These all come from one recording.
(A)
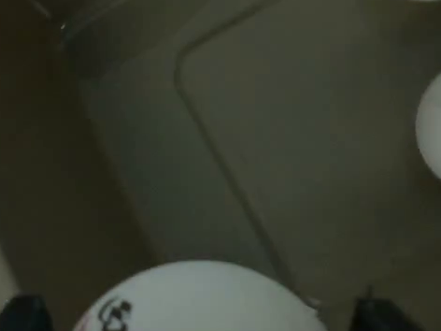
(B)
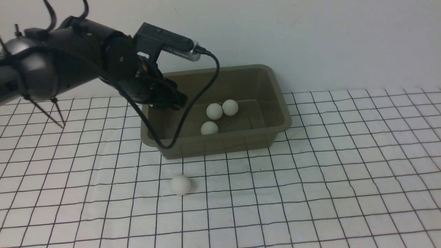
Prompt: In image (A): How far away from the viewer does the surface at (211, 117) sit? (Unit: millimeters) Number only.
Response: 281

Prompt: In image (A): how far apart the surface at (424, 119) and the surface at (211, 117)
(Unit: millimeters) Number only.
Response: 69

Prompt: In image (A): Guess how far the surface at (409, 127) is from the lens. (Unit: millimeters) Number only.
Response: 276

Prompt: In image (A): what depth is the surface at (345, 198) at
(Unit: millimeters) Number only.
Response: 272

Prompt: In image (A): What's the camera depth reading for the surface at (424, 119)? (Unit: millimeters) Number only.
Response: 256

